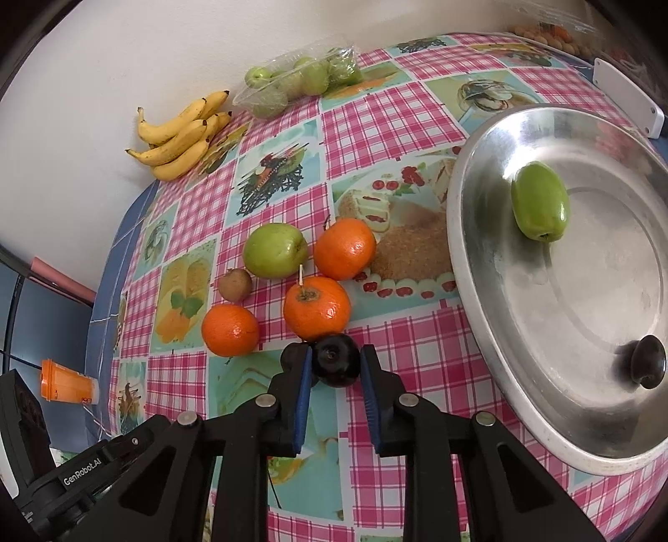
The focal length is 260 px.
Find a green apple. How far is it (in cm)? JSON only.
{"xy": [274, 249], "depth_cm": 15.5}
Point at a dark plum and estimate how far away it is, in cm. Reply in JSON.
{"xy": [335, 361], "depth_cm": 11.6}
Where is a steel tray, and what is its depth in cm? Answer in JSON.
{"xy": [472, 267], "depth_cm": 10.0}
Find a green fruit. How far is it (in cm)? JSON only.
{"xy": [540, 207], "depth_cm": 9.3}
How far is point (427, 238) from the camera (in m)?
0.147
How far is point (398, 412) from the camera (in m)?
0.073
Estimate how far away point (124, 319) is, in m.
0.309
